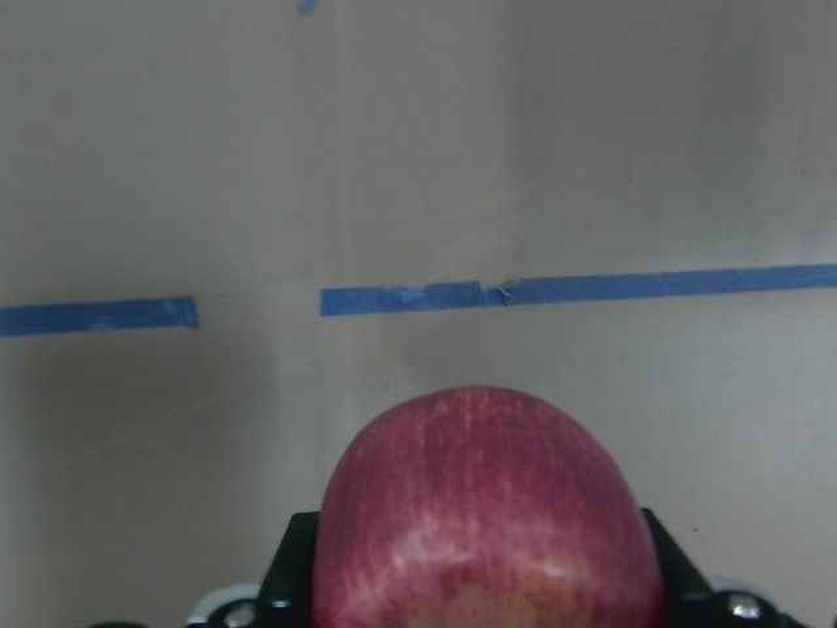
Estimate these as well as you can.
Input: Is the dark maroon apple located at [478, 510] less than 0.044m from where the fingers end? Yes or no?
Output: yes
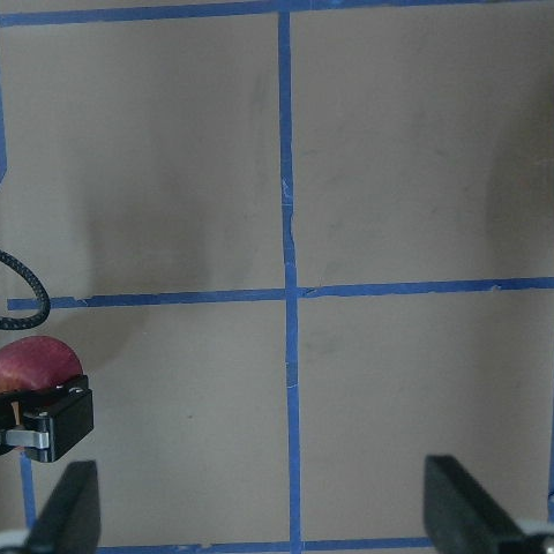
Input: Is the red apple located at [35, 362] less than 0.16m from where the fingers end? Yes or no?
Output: no
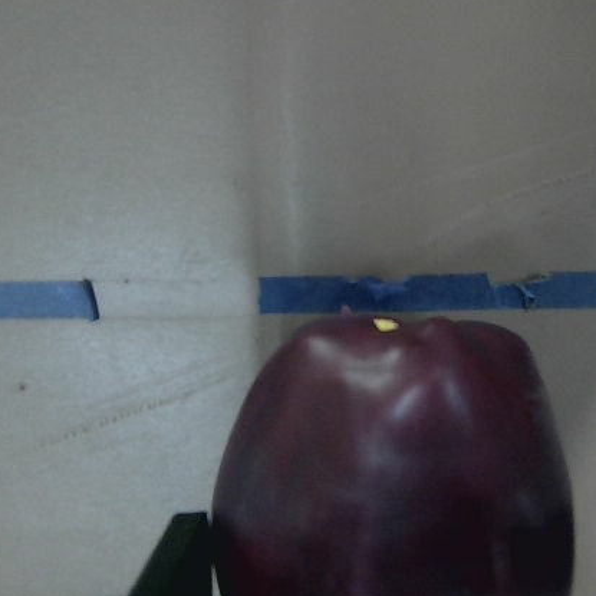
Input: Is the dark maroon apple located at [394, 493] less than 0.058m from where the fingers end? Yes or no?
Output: yes
